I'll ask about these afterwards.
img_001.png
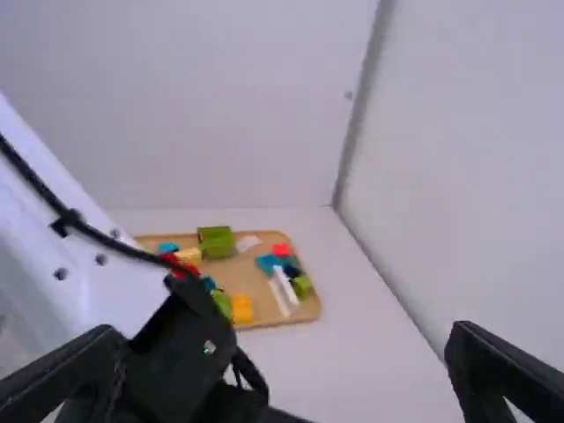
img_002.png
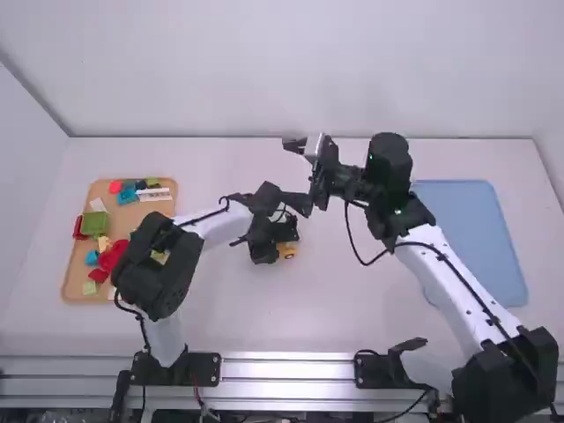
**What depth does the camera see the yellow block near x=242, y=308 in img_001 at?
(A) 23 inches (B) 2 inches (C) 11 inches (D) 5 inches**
(A)

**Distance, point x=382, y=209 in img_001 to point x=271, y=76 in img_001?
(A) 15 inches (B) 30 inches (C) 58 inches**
(A)

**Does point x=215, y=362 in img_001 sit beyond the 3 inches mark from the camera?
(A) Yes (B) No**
(A)

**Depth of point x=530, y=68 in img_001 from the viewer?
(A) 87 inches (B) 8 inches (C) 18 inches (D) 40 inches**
(C)

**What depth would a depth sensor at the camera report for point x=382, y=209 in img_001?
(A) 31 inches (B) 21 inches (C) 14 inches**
(A)

